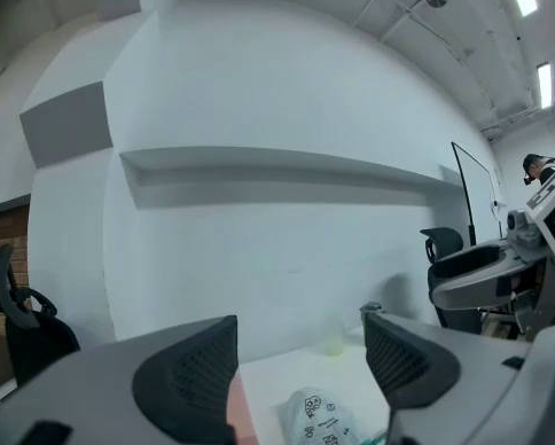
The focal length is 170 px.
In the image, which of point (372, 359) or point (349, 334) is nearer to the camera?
point (372, 359)

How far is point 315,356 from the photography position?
47.7 centimetres

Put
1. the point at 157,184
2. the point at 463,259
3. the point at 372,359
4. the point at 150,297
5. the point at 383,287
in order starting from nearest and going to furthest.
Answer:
1. the point at 372,359
2. the point at 463,259
3. the point at 150,297
4. the point at 157,184
5. the point at 383,287

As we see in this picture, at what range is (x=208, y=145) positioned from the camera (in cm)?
51.0

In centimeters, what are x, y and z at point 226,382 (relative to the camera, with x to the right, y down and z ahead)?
(-2.9, 7.8, 6.6)

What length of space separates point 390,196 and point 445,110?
1.589 m

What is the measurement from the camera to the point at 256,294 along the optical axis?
61.9cm

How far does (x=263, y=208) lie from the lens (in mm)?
682

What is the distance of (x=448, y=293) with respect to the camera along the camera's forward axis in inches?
4.33

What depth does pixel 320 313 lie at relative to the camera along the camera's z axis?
657mm

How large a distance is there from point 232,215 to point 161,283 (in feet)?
1.178

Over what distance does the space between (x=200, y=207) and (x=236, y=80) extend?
1.661 feet

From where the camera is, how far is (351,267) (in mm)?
728

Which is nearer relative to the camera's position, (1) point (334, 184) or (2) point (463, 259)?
(2) point (463, 259)

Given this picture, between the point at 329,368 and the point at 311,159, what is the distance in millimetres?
726

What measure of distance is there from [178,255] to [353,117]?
92.9cm

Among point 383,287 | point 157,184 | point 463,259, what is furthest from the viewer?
point 383,287

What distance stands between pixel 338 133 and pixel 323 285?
25.24 inches

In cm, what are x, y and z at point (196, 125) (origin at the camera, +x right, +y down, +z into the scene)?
(-26.7, -31.1, 51.1)

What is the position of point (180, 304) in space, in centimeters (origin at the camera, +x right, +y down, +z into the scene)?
(-35.3, 28.4, 55.3)

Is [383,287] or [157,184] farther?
[383,287]

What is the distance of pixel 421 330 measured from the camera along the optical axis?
0.168 ft

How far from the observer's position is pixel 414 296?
80.0 centimetres
